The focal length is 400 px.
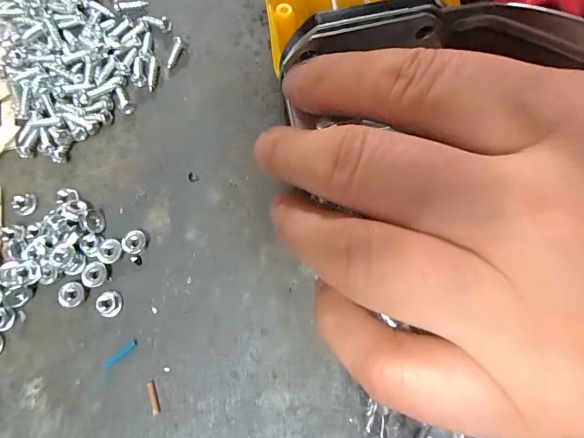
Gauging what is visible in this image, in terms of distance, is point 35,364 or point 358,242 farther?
point 35,364

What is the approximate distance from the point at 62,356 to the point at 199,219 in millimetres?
67

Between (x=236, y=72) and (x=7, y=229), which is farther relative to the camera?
(x=236, y=72)

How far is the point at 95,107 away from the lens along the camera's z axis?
16.2cm

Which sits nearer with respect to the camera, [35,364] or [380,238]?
[380,238]

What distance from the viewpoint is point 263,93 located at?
0.545ft

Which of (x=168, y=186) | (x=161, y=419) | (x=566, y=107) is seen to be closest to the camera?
(x=566, y=107)

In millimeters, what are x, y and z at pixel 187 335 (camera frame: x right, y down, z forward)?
(-37, 41, 140)

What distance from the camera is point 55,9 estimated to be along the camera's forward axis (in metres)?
0.172

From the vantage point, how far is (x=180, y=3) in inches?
7.06

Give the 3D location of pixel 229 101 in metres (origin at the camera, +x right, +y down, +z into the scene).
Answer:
(-0.026, -0.049, 0.165)

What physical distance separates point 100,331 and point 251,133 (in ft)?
0.304

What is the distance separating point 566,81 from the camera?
7.6cm

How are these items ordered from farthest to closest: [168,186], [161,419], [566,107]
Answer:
[168,186], [161,419], [566,107]

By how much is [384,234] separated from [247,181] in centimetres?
8.6

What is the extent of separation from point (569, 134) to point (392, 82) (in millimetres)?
37

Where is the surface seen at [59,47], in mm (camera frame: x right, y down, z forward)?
(-98, -72, 168)

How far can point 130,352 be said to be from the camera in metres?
0.139

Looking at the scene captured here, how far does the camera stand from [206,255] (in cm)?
14.9

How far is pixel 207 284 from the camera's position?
0.145m

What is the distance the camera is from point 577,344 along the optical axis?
0.228ft

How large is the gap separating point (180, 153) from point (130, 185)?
2.3 centimetres
